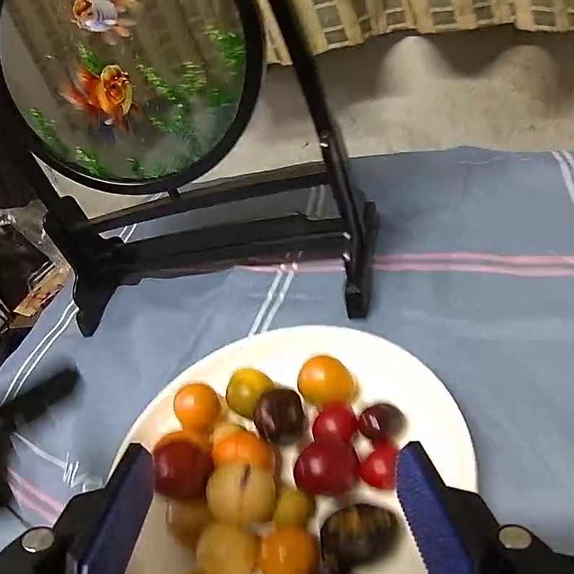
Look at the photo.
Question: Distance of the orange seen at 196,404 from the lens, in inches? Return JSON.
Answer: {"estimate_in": 12.7}

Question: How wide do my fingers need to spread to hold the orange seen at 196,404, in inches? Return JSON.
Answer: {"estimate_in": 1.4}

